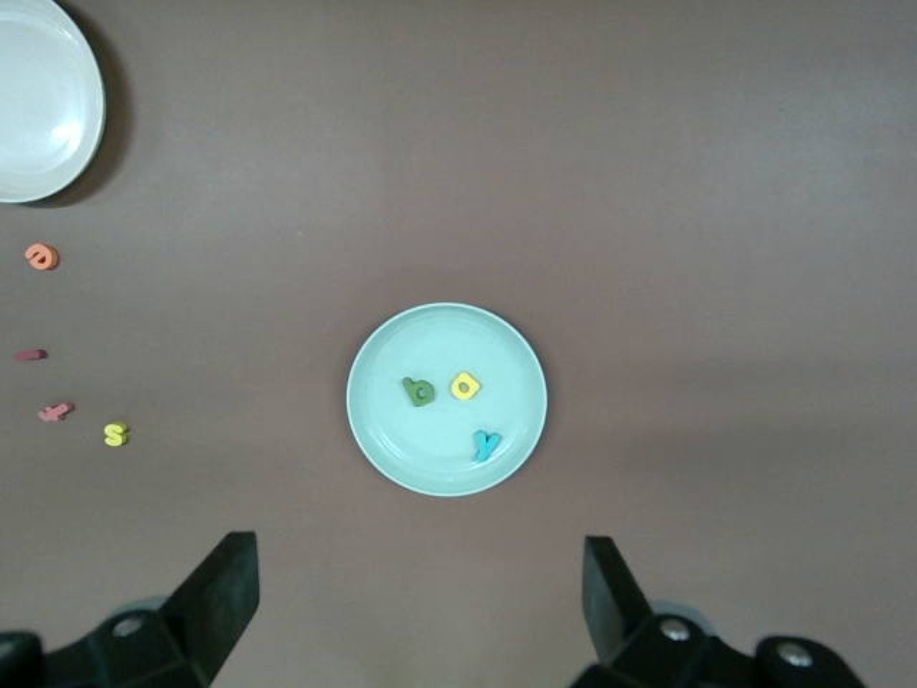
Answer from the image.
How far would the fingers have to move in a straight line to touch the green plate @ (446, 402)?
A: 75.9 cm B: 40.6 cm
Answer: B
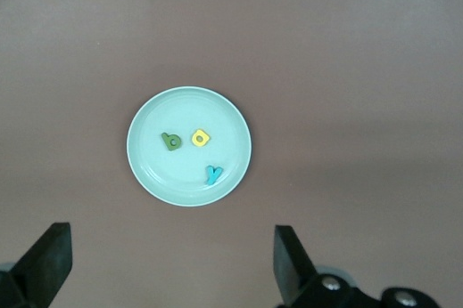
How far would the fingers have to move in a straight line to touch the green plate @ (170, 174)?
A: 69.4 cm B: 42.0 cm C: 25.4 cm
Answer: B
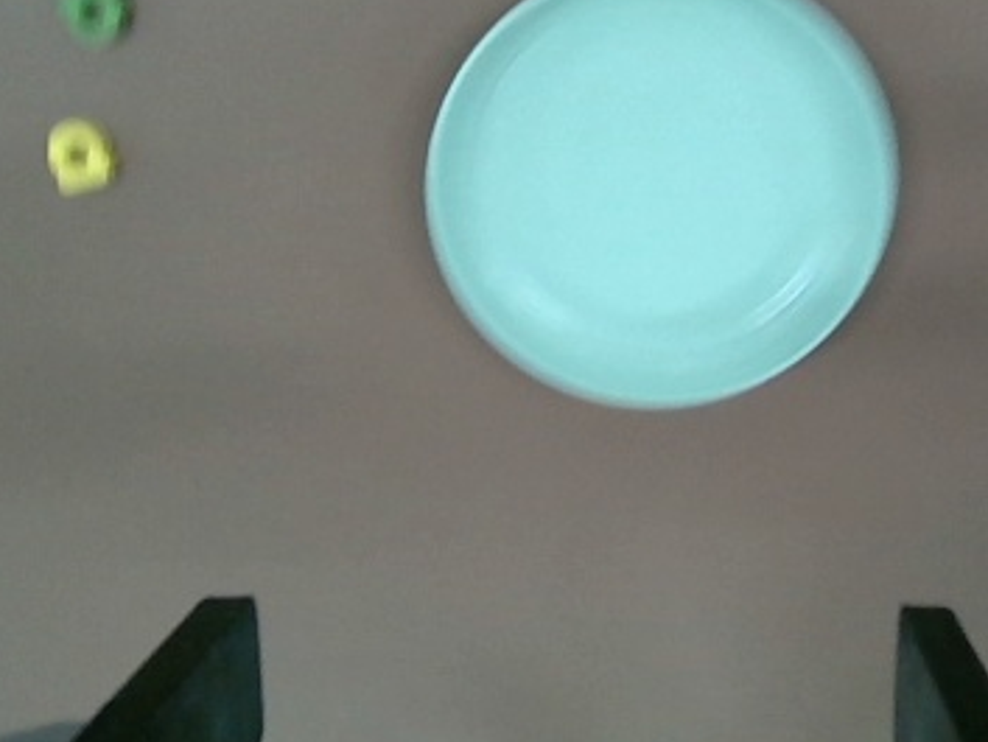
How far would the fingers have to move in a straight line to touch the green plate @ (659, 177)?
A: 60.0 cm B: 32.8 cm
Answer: B
